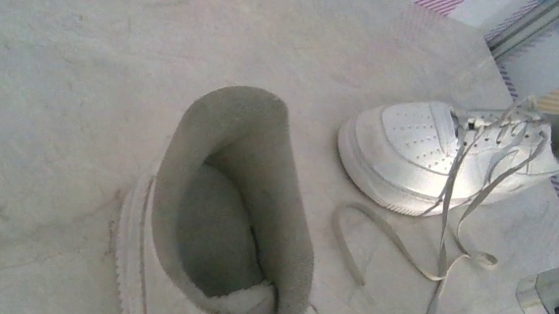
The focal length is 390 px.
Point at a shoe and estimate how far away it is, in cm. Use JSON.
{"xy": [402, 151], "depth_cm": 32.3}
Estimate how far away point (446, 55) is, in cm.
56.1
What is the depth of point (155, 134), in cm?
26.6
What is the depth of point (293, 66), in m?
0.371
